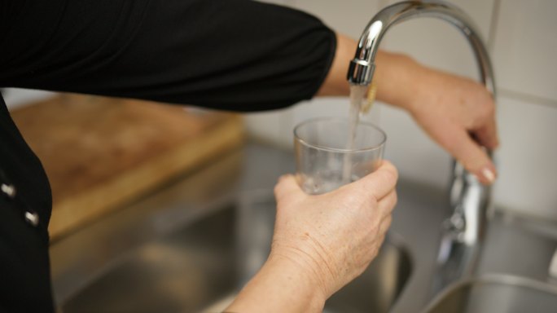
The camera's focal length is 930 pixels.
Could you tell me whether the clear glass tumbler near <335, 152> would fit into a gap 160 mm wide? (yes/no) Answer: Yes
